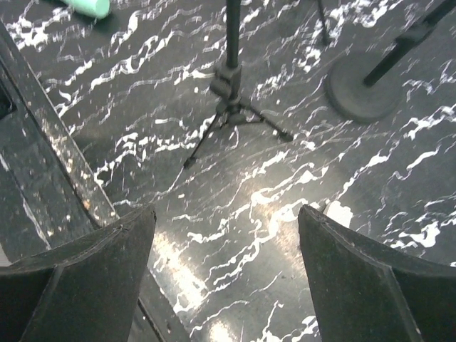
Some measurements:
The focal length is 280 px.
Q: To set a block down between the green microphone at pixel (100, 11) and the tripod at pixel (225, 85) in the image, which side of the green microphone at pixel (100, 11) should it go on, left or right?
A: right
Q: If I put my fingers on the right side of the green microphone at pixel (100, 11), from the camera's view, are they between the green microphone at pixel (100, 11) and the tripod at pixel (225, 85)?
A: yes
